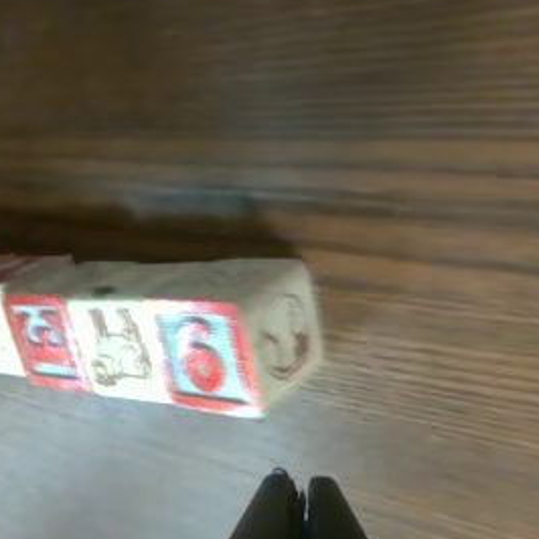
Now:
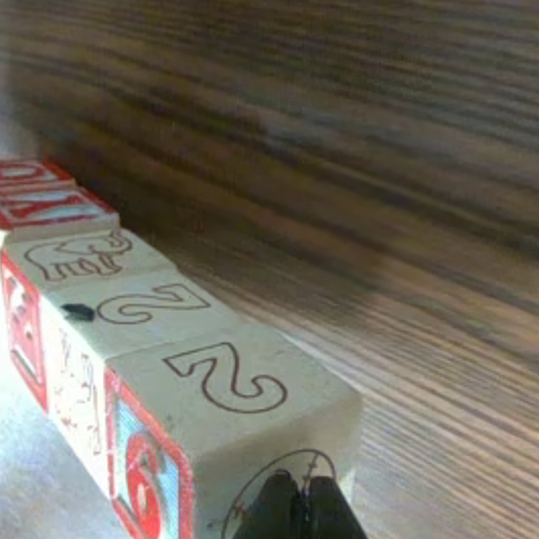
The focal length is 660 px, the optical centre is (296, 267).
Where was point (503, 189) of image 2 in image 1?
[280, 174]
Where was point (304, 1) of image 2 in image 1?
[122, 82]
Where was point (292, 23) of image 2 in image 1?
[119, 99]
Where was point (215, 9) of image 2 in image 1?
[65, 103]
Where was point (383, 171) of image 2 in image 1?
[207, 185]
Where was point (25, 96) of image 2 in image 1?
out of view
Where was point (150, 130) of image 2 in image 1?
[44, 205]
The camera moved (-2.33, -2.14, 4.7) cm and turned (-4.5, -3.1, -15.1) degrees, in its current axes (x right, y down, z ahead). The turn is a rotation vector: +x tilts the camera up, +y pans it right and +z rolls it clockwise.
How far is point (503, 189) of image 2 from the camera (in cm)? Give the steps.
Match in image 1: (280, 174)
Lens distortion: small
With the camera's turn undone = (280, 174) rotated by (4.5, 3.1, 15.1) degrees = (347, 125)
Parallax in x = 347 - 503 = -156 px
Pixels from centre = 347 - 296 = 51 px
Depth = (focal length × move right - pixels from centre × move ahead) / parallax = (660 × (-2.33) - 51 × 4.7) / (-156) = (-1537.8 - 239.7) / (-156) = -1777.5 / (-156) = 11.4 cm
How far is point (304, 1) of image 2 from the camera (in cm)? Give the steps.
Match in image 1: (122, 82)
Lens distortion: small
With the camera's turn undone = (122, 82) rotated by (4.5, 3.1, 15.1) degrees = (217, -8)
Parallax in x = 217 - 304 = -87 px
Pixels from centre = 217 - 296 = -79 px
Depth = (focal length × move right - pixels from centre × move ahead) / parallax = (660 × (-2.33) - (-79) × 4.7) / (-87) = (-1537.8 - (-371.3)) / (-87) = -1166.5 / (-87) = 13.4 cm
